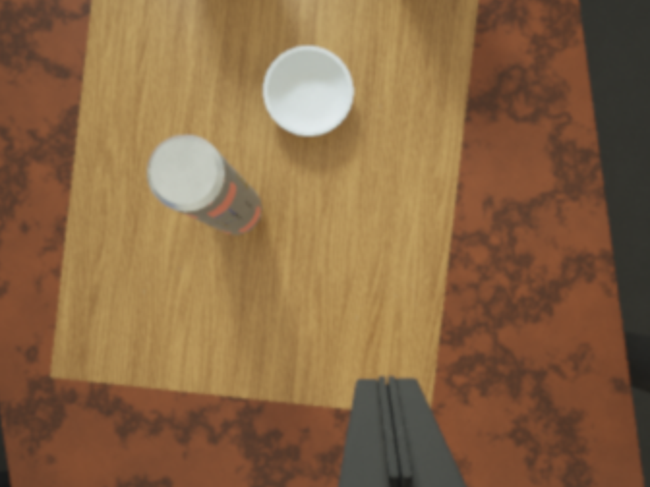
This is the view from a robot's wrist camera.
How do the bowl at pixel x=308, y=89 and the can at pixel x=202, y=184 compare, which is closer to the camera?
the can
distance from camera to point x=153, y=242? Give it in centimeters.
43.3cm
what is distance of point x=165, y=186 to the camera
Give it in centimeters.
29.8cm
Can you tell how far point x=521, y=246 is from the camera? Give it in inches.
16.2in
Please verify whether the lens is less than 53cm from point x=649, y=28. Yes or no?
no
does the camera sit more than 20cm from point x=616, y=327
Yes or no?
yes
